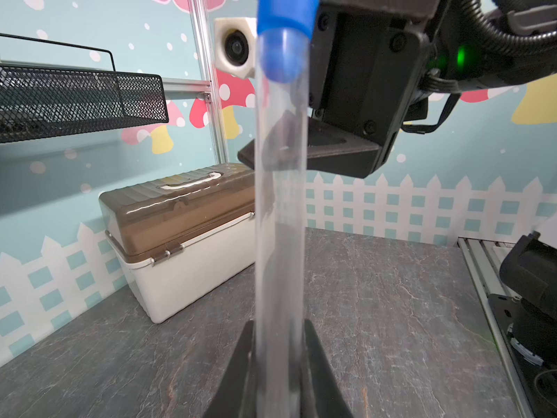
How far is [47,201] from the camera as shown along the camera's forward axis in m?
0.46

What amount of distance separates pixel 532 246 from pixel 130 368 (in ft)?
1.95

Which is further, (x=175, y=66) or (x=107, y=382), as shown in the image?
(x=175, y=66)

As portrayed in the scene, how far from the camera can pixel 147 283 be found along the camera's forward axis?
1.308 ft

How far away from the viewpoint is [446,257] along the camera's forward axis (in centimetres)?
54.7

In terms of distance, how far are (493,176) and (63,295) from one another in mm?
985

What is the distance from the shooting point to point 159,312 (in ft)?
1.40

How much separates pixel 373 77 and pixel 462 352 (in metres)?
0.41

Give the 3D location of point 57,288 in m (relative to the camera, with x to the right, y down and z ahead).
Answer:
(-0.456, 0.153, 0.483)

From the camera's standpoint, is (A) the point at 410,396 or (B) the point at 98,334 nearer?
(A) the point at 410,396

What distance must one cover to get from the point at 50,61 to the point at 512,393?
2.845 ft

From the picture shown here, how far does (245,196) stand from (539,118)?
2.082ft

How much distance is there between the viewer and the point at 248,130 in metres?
0.81

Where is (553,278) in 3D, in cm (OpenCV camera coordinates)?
(32.5, 7.7, 27.9)

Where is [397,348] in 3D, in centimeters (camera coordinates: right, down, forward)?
(17.8, 19.5, 35.6)

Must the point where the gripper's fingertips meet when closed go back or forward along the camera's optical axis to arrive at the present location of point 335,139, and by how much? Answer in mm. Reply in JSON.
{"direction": "forward", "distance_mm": 21}

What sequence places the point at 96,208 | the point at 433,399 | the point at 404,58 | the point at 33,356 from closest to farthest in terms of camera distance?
the point at 404,58 < the point at 433,399 < the point at 33,356 < the point at 96,208

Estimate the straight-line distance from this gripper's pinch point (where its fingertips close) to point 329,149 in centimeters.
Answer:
7.9

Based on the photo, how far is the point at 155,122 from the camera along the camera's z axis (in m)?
0.47

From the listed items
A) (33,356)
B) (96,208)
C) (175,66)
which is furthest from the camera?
(175,66)

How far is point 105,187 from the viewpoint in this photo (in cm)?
54.7

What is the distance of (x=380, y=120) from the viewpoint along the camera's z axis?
0.11 metres

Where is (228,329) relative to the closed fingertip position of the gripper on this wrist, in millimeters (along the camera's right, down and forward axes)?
(-86, 149, 318)

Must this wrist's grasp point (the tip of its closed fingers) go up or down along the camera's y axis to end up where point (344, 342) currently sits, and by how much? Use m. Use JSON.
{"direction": "down", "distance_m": 0.148}

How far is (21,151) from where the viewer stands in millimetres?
424

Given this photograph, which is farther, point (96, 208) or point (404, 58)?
point (96, 208)

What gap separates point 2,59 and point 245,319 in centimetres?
58.3
